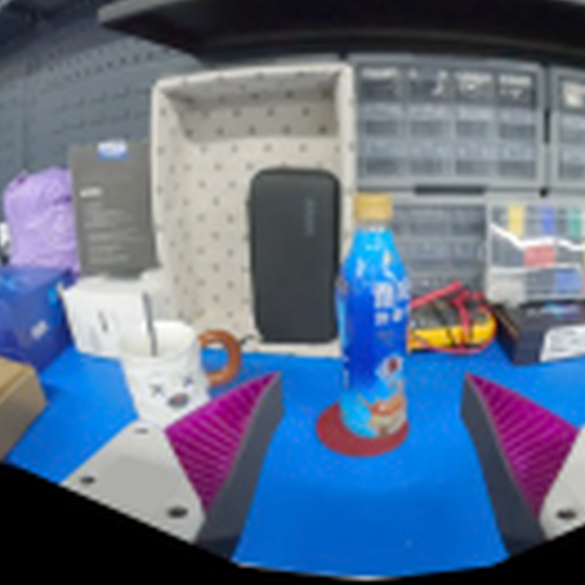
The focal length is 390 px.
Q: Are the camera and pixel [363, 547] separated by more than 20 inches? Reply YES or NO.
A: NO
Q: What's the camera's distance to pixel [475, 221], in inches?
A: 18.8
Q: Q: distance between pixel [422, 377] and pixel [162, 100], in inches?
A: 18.1
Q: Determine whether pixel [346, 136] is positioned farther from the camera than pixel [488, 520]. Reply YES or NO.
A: YES
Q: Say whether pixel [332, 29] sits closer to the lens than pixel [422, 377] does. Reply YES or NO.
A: NO
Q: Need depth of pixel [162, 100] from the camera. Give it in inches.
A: 16.9
